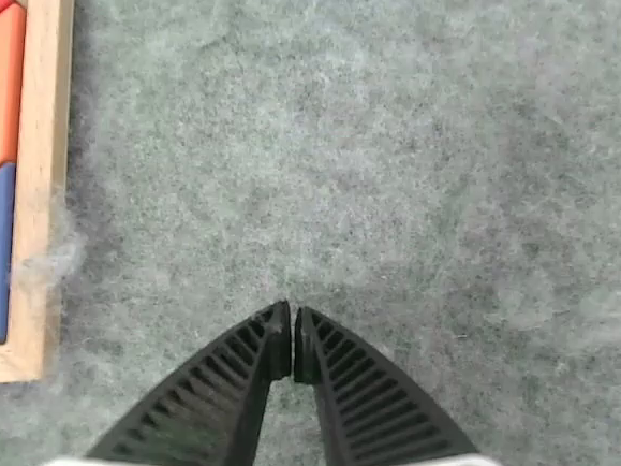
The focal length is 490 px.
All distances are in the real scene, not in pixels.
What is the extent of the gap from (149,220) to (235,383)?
6.3 cm

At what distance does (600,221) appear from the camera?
5.84 inches

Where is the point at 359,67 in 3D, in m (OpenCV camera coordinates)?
(0.016, -0.053, 0.156)

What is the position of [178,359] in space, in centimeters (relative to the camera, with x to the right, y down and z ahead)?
(-3.7, 3.5, 13.6)

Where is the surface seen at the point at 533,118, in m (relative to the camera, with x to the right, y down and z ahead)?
(0.071, -0.036, 0.155)

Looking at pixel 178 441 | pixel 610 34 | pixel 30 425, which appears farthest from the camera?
pixel 610 34

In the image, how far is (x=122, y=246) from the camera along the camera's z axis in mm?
142

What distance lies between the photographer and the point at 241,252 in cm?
14.3

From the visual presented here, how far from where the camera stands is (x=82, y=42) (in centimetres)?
15.5

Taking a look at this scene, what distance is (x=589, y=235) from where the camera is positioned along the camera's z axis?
14.7 centimetres

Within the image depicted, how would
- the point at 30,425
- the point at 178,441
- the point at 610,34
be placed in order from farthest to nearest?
the point at 610,34, the point at 30,425, the point at 178,441

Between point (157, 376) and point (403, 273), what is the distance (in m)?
0.075

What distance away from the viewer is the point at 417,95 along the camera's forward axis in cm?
15.5

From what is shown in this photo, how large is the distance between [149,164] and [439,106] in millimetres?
92

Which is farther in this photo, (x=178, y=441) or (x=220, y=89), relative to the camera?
(x=220, y=89)

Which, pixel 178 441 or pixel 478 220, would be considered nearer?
pixel 178 441

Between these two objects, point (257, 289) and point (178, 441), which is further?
point (257, 289)

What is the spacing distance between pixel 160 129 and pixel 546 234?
12.2 centimetres

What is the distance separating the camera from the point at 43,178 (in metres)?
0.137

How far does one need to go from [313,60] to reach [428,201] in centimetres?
5.8

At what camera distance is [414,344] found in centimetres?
13.9

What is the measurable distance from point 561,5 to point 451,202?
0.262 feet

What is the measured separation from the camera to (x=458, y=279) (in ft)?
0.470
